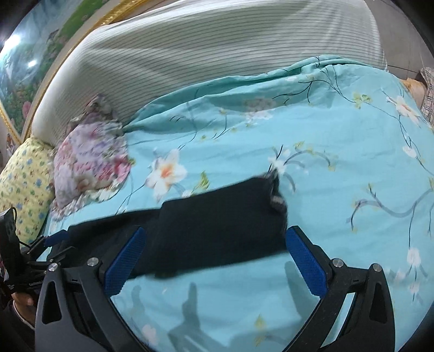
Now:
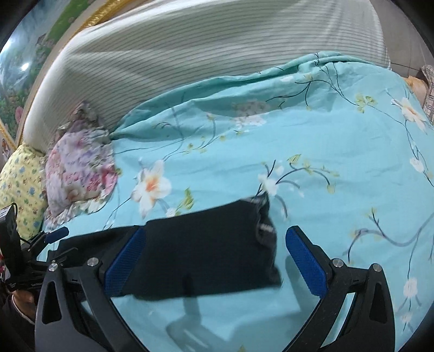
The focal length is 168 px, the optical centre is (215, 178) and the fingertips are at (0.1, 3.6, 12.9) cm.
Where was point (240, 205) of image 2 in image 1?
[253, 181]
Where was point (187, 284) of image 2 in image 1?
[201, 258]
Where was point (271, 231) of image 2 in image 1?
[282, 203]
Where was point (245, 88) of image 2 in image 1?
[254, 86]
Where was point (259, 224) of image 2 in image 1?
[272, 195]
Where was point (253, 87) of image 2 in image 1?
[261, 86]
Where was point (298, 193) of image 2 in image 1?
[303, 171]
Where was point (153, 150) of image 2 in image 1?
[167, 141]
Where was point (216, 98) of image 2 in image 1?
[228, 94]
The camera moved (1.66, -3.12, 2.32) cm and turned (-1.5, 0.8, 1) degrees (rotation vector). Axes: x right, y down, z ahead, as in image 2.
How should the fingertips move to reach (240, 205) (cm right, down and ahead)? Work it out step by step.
Same point in image 1: (253, 181)
Lens distortion: small
Corrected for the turn = (253, 181) rotated by (1.5, -0.8, -1) degrees = (251, 176)
Parallax in y = 176 - 205 = -29 px
Pixels from centre = 176 - 178 = -2 px
Depth = (focal length * move down - pixels from centre * move ahead) / parallax = (168 * (-3.12) - (-2) * 2.32) / (-29) = (-524.16 - (-4.64)) / (-29) = -519.52 / (-29) = 17.9 cm
Right of the camera = (x - centre x) * depth / focal length = (240 - 215) * 17.9 / 168 = 2.7 cm
Down from the camera = (y - centre y) * depth / focal length = (205 - 178) * 17.9 / 168 = 2.9 cm
From the fingertips = (right, down, depth) - fingertips = (2.7, 2.9, 17.9) - (0.1, 3.6, 12.9) = (2.6, -0.7, 5.0) cm
Between the fingers? no
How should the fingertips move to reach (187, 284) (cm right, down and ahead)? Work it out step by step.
Same point in image 1: (201, 258)
Lens distortion: too large to triangulate
Depth by eye ≈ 15.3 cm
Right of the camera ≈ -3.0 cm
Down from the camera ≈ 11.4 cm
From the fingertips = (right, down, depth) - fingertips = (-3.0, 11.4, 15.3) - (0.1, 3.6, 12.9) = (-3.1, 7.8, 2.4) cm
Between the fingers? no
